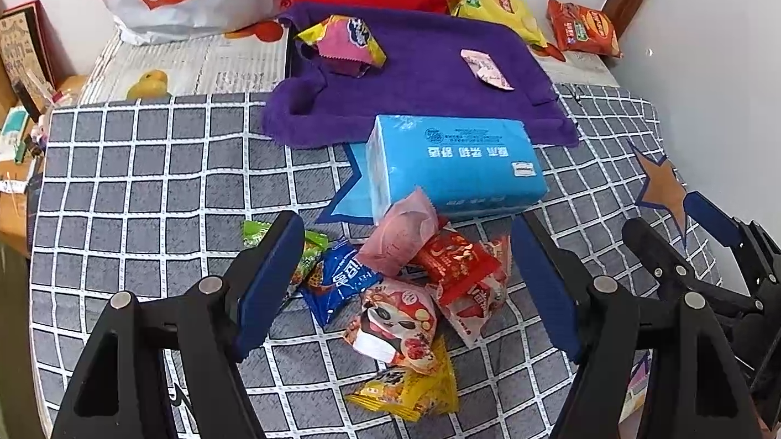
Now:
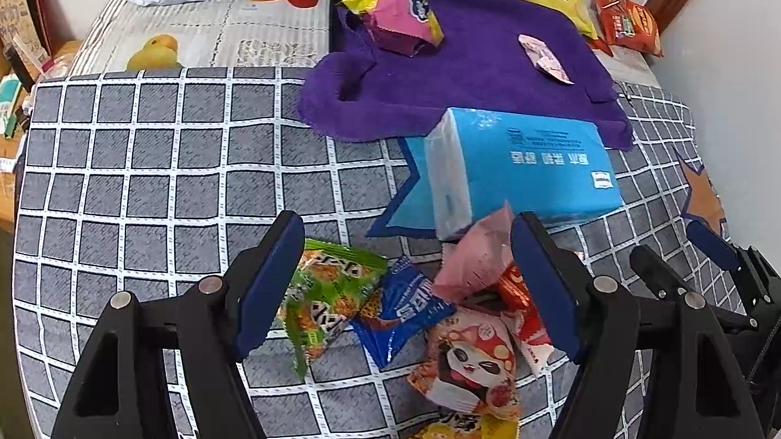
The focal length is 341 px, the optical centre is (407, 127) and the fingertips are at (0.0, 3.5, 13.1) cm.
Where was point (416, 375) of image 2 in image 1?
[347, 331]
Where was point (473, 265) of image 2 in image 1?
[391, 239]
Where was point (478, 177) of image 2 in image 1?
[397, 169]
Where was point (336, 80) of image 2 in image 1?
[290, 100]
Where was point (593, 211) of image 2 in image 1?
[515, 196]
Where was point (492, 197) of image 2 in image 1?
[409, 185]
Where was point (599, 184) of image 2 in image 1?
[520, 172]
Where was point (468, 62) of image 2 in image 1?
[412, 78]
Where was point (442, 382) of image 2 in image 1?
[364, 333]
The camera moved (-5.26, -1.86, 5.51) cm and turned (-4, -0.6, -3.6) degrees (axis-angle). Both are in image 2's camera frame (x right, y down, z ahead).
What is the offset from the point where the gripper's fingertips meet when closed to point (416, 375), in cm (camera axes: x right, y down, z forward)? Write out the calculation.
Same point in image 1: (347, 331)
Lens distortion: too large to triangulate
Depth by eye ≈ 15.8 cm
Right of the camera ≈ 0.5 cm
Down from the camera ≈ 14.3 cm
From the fingertips = (right, down, depth) - fingertips = (0.5, 14.3, 15.8) - (0.0, 3.5, 13.1) = (0.5, 10.8, 2.7) cm
Between the fingers? no
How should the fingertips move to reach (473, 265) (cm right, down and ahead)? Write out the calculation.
Same point in image 1: (391, 239)
Lens distortion: too large to triangulate
Depth by eye ≈ 18.9 cm
Right of the camera ≈ 4.0 cm
Down from the camera ≈ 8.3 cm
From the fingertips = (right, down, depth) - fingertips = (4.0, 8.3, 18.9) - (0.0, 3.5, 13.1) = (4.0, 4.8, 5.8) cm
Between the fingers? no
